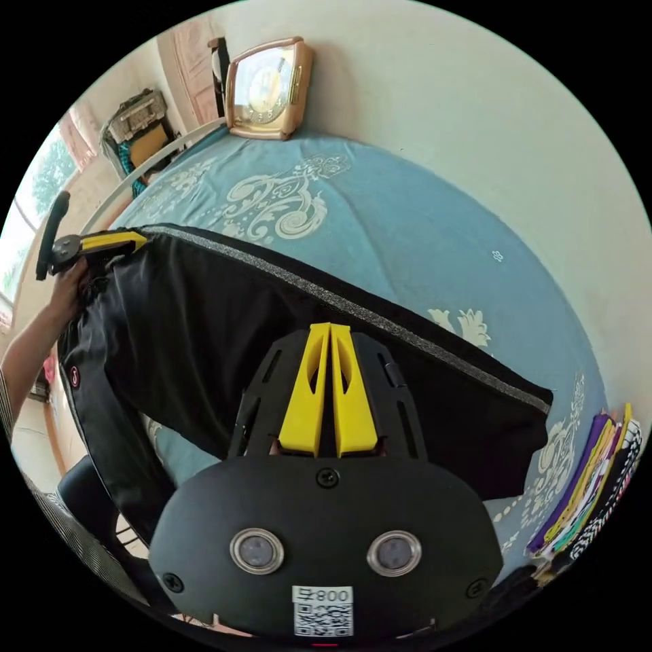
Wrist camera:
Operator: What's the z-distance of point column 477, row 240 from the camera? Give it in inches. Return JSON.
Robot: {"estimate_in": 9.8}
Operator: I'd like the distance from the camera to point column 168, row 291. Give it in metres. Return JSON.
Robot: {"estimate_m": 0.239}
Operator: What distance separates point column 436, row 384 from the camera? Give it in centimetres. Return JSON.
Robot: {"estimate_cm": 18.9}
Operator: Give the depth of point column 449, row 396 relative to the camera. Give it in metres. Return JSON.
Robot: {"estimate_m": 0.184}
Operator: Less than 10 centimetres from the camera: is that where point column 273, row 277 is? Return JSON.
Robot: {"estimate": false}
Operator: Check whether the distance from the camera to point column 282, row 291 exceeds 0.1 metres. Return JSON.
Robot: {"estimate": true}
